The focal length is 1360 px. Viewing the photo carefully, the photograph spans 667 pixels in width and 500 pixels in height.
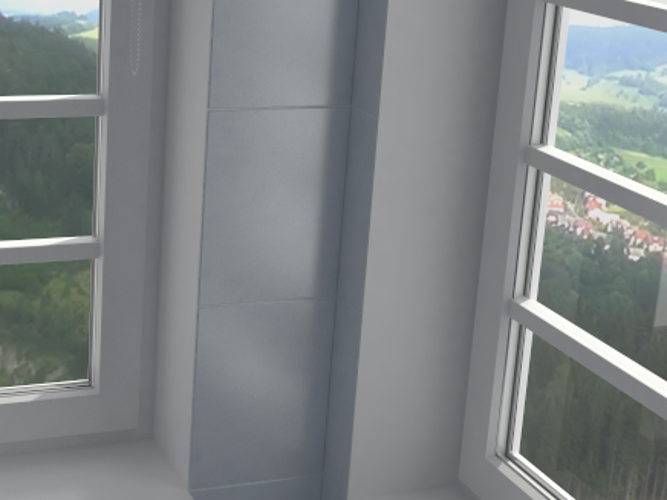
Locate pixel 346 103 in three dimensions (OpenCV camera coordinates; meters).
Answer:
(0.02, -0.24, 2.23)

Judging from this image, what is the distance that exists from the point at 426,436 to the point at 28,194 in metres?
0.80

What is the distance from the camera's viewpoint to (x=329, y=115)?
223 centimetres

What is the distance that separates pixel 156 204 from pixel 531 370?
70cm

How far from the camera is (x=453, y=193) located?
7.40 ft

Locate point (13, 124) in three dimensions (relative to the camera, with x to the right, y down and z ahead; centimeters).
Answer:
(-53, -21, 221)

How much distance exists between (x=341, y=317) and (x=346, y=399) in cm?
14

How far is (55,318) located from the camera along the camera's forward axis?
7.73ft

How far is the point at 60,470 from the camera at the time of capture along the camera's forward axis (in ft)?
7.75

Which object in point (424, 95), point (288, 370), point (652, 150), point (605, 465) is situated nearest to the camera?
point (652, 150)

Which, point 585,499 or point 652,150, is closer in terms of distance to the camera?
point 652,150

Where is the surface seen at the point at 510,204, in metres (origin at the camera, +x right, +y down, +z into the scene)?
(0.28, -0.07, 2.18)

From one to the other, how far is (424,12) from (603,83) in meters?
0.32

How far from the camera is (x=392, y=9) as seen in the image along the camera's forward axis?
2.11 metres

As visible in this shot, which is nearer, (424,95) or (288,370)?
(424,95)

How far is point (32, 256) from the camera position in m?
2.30

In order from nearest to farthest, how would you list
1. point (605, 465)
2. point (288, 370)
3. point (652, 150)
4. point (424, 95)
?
point (652, 150) < point (605, 465) < point (424, 95) < point (288, 370)

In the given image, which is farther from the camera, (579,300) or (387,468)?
(387,468)

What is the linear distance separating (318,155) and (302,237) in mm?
143

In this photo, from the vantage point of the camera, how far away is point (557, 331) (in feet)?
6.92

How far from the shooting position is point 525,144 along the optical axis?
7.05ft

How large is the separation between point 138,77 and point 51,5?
0.19 meters

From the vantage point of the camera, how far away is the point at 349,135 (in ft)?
7.39
